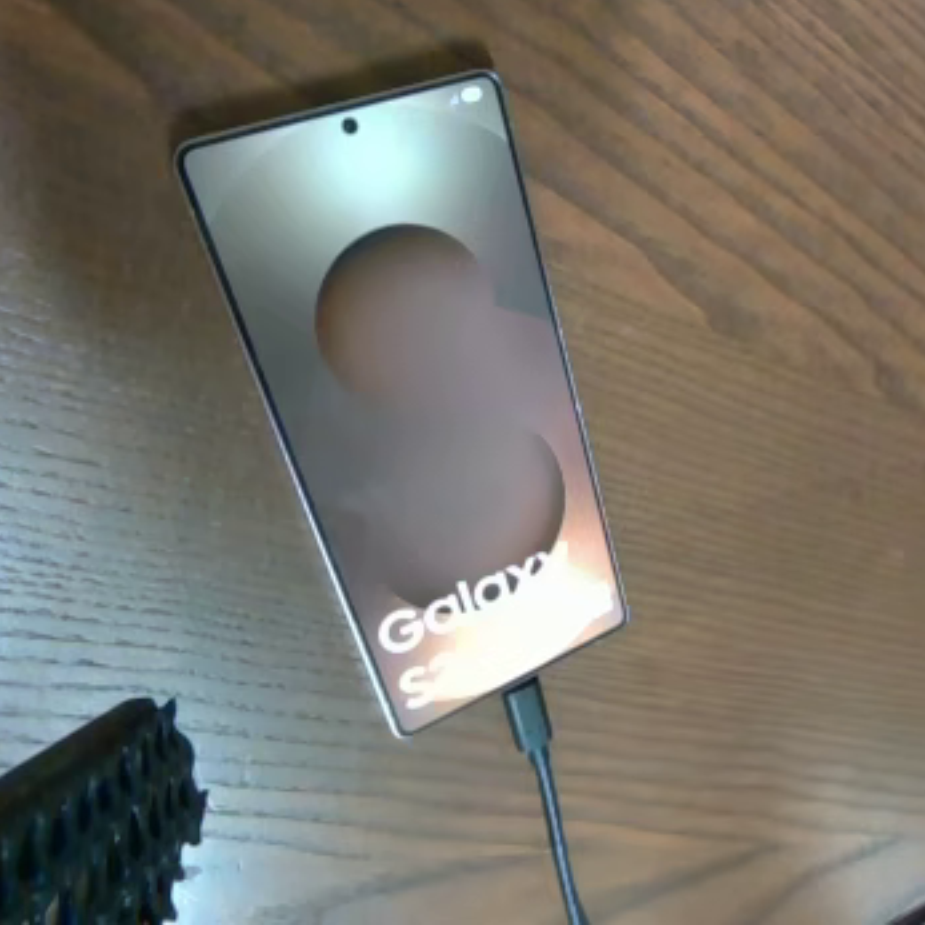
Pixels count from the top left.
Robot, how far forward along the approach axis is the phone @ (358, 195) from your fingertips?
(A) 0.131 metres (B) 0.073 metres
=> A
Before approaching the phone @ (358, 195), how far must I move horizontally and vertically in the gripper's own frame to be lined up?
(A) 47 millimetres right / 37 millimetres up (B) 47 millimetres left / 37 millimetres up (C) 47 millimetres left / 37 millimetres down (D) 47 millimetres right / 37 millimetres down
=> B
